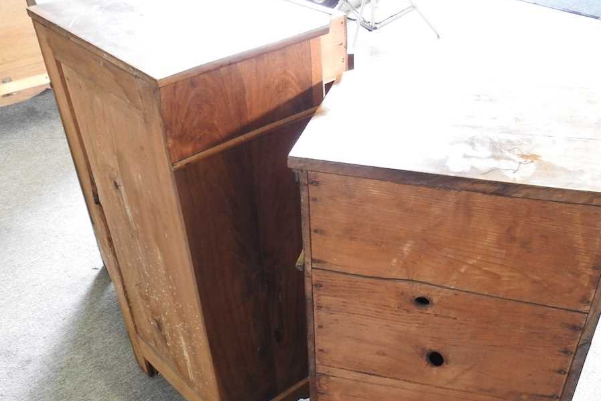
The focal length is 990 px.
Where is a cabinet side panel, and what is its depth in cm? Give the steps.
Pixel: (88, 183)
Endpoints: (37, 22), (144, 371)
Apparent size = sqrt((144 - 37)^2 + (371 - 22)^2) = 365 px
True size ≈ 73.1 cm
Depth = focal length * true size / apparent size = 990 * 73.1 / 365 = 198.3 cm
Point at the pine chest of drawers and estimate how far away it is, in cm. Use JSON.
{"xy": [456, 286], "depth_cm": 150.4}
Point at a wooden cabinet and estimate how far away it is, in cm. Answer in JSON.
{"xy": [194, 181], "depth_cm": 161.0}
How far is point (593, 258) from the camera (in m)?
1.419
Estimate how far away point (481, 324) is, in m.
1.539
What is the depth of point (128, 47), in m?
1.566
